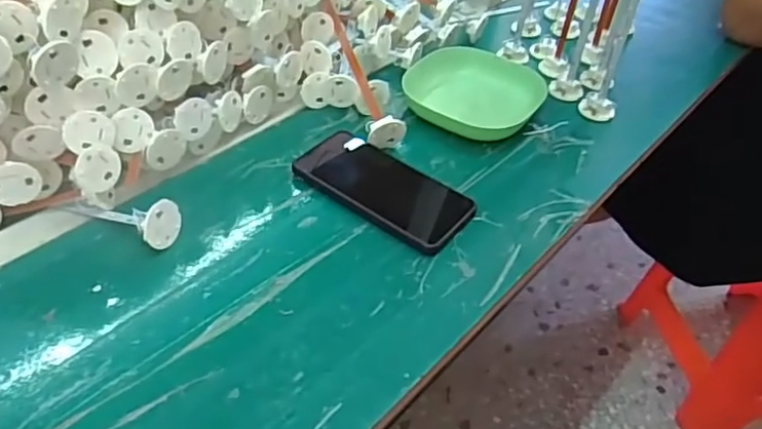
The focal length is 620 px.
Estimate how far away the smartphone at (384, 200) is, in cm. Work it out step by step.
Edge pixels: (309, 150), (458, 232)
True size across the view ≈ 15.6 cm
Size in the image = √((458 - 309)² + (232 - 150)²) = 170 px
Distance = focal length · true size / size in the image = 620 · 15.6 / 170 = 56.9 cm
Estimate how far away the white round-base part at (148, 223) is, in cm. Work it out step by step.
Edge pixels: (72, 203), (173, 244)
True size across the view ≈ 9.1 cm
Size in the image = √((173 - 72)² + (244 - 203)²) = 109 px
Distance = focal length · true size / size in the image = 620 · 9.1 / 109 = 51.8 cm
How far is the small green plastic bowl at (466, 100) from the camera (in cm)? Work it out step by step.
Edge pixels: (408, 68), (532, 115)
True size across the view ≈ 14.7 cm
Size in the image = √((532 - 408)² + (115 - 68)²) = 133 px
Distance = focal length · true size / size in the image = 620 · 14.7 / 133 = 68.5 cm
